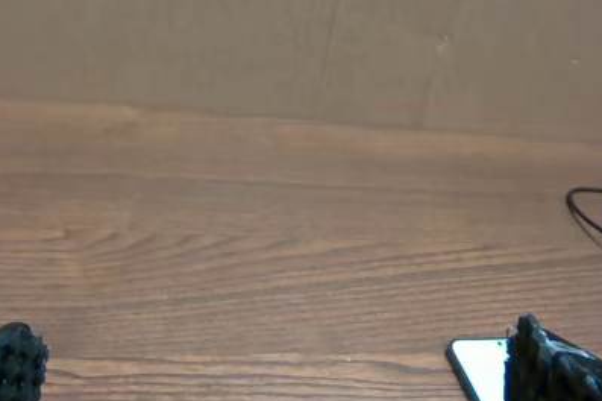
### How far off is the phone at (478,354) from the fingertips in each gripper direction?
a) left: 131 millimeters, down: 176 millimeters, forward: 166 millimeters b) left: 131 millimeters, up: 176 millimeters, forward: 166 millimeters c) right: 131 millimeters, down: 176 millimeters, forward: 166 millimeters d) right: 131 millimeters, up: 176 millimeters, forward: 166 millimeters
c)

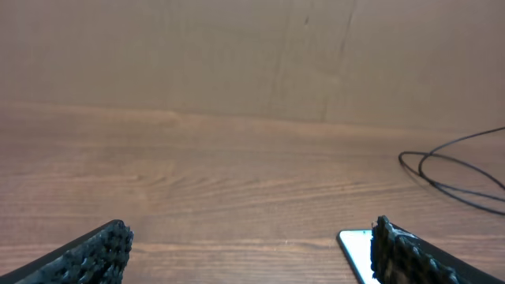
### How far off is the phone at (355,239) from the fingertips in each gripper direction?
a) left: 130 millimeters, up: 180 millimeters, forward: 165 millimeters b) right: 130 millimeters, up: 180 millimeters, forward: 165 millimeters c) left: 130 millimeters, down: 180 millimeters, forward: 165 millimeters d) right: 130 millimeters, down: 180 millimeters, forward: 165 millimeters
d)

